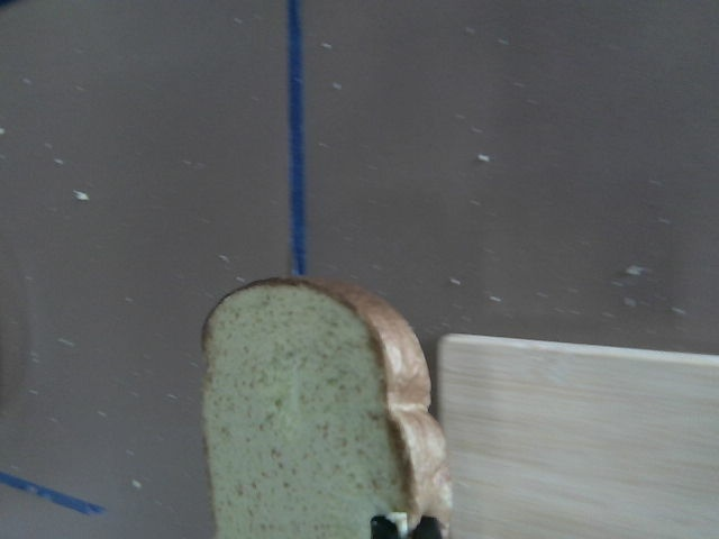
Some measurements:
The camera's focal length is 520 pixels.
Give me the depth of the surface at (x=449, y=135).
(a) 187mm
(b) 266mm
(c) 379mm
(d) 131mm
(b)
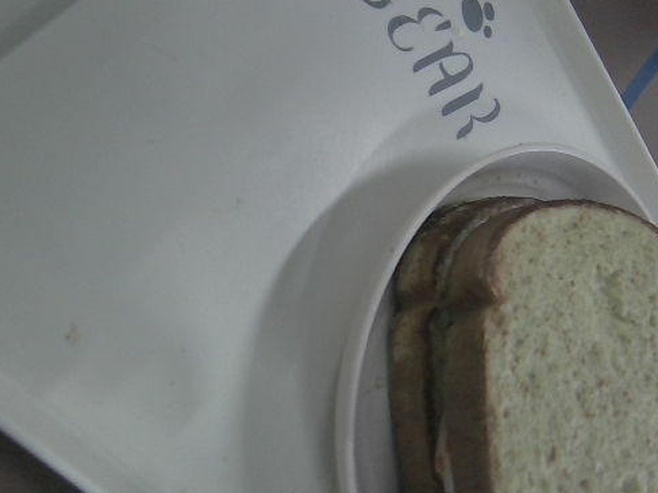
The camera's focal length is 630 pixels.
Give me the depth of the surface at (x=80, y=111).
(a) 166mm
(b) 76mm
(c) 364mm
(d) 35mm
(a)
